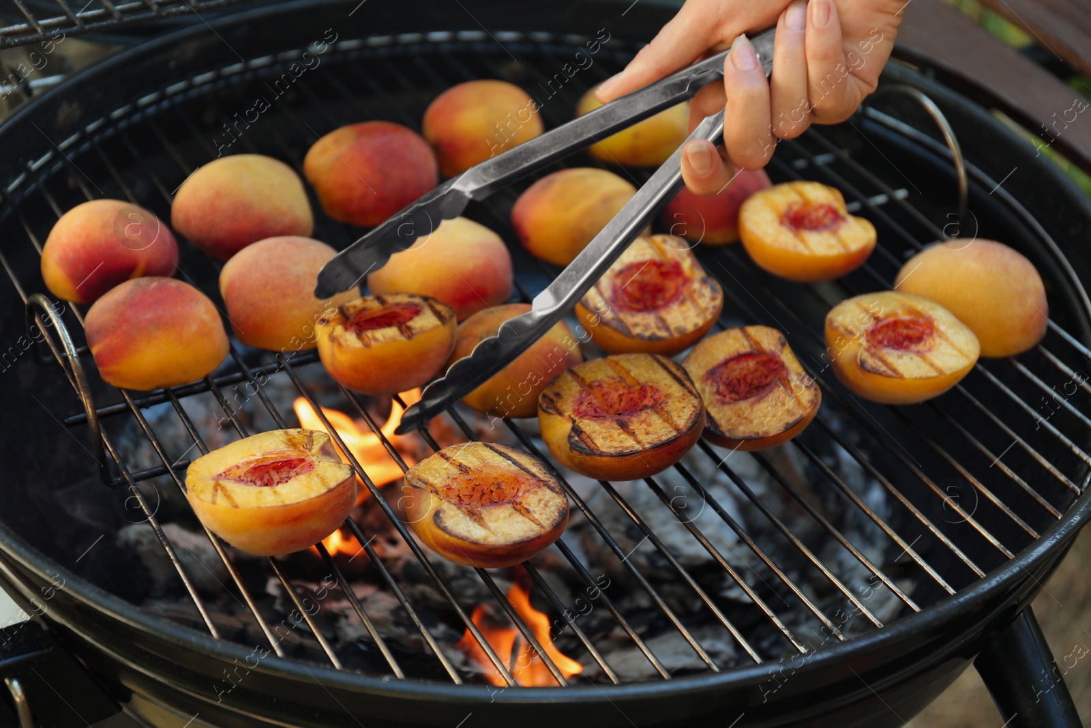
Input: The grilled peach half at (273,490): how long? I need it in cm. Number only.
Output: 6.7
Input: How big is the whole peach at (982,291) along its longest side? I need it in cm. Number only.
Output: 7.1
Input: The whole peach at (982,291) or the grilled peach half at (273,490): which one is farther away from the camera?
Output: whole peach
